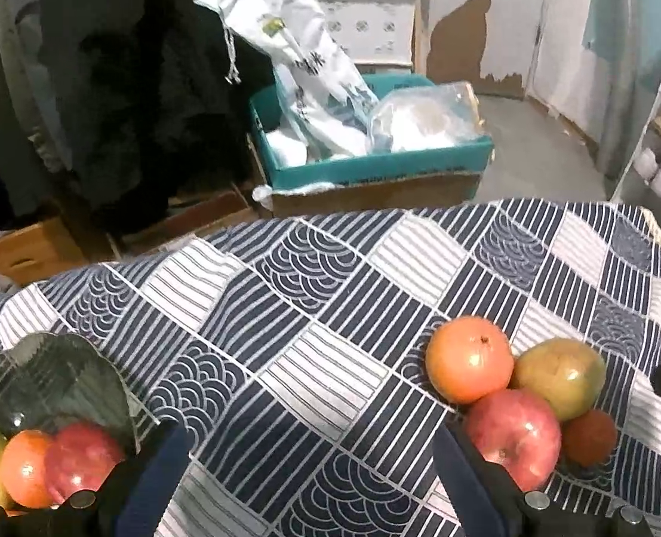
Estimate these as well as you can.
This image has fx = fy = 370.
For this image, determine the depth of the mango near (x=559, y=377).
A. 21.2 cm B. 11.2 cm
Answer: A
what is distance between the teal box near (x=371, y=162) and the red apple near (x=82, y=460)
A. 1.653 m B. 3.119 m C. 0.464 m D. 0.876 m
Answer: C
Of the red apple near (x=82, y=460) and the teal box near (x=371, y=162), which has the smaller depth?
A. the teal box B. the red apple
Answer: B
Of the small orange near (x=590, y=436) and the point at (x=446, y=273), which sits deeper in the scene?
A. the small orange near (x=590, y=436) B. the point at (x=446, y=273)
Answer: B
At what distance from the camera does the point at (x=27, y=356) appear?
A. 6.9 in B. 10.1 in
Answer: B
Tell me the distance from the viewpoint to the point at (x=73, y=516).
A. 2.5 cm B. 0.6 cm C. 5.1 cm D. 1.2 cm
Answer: C
